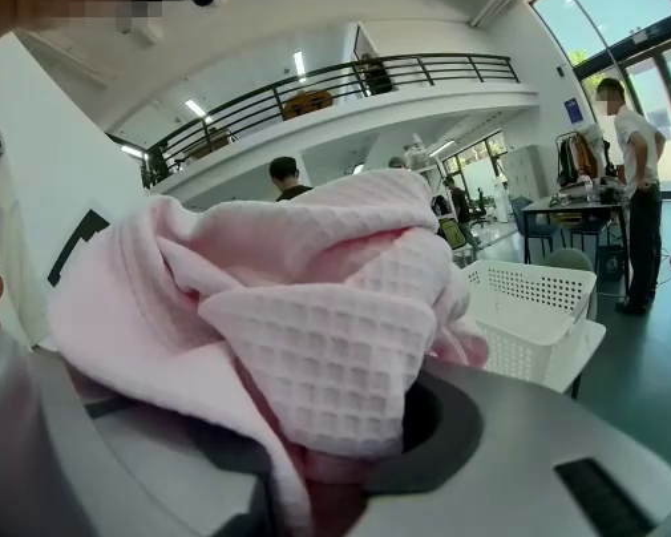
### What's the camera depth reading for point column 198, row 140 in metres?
about 2.68 m

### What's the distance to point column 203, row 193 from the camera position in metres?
about 2.85 m

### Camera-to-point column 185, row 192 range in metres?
about 2.71 m

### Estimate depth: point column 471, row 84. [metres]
about 2.30 m

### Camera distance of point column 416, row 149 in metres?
about 2.77 m

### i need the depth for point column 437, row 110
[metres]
about 2.50 m

